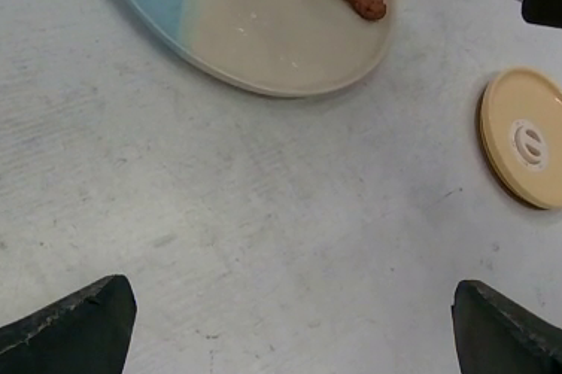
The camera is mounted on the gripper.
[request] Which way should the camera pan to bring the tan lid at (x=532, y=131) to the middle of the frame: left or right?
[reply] right
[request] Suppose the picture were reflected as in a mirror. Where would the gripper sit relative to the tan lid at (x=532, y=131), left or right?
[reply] right
